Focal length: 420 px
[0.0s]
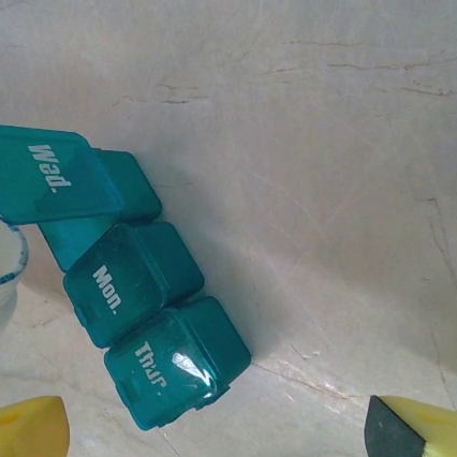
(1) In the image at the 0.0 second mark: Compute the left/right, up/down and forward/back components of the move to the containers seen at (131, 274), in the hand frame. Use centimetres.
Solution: That's 2.5 cm left, 1.3 cm up and 4.3 cm forward.
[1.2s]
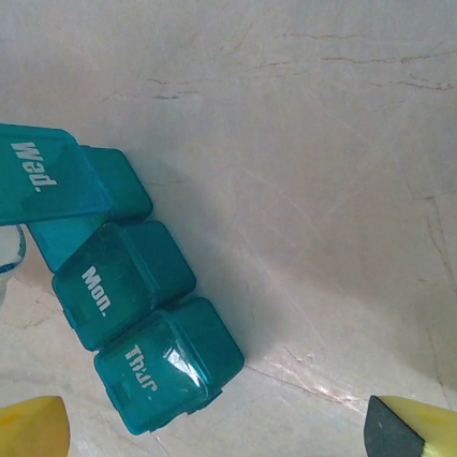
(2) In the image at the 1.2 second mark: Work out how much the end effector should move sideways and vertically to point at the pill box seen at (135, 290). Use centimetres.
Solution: 2.3 cm left and 1.1 cm up to line up with the pill box seen at (135, 290).
